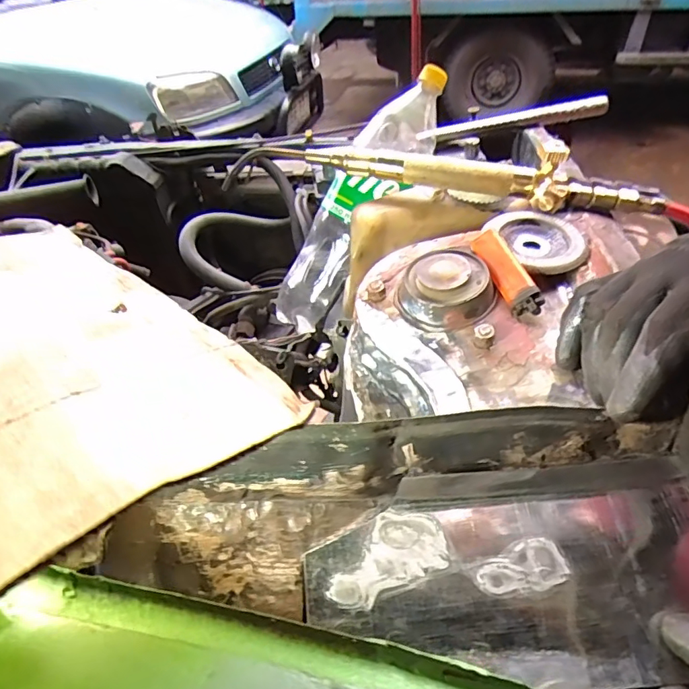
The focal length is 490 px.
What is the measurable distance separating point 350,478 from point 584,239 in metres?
0.286

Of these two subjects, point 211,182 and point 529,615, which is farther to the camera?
point 211,182

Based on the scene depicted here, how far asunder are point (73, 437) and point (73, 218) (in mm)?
655

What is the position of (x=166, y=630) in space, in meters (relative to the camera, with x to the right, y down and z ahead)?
(-0.062, 0.099, 0.171)

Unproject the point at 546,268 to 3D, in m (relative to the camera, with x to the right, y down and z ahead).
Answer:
(0.158, -0.060, 0.386)

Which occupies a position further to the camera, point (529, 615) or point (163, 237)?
point (163, 237)

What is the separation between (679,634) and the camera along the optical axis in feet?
0.802

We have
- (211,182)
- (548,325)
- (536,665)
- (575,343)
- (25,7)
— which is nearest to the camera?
(536,665)

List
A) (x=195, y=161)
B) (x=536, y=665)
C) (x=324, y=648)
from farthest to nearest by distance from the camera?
1. (x=195, y=161)
2. (x=536, y=665)
3. (x=324, y=648)

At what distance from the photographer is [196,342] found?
185 mm

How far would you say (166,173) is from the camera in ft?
2.620

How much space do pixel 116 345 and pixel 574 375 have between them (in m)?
0.288

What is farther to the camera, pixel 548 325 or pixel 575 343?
pixel 548 325

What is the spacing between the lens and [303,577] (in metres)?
0.281

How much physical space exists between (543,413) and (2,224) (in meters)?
0.706

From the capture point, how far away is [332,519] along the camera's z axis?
0.960 ft

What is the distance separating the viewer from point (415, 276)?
1.274ft

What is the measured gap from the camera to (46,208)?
0.653 m

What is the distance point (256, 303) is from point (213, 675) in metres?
0.580

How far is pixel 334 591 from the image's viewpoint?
27.6 cm

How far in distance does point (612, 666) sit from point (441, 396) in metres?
0.172

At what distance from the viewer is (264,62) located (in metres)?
2.388

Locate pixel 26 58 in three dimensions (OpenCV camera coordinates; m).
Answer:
(-1.201, -1.079, 1.869)
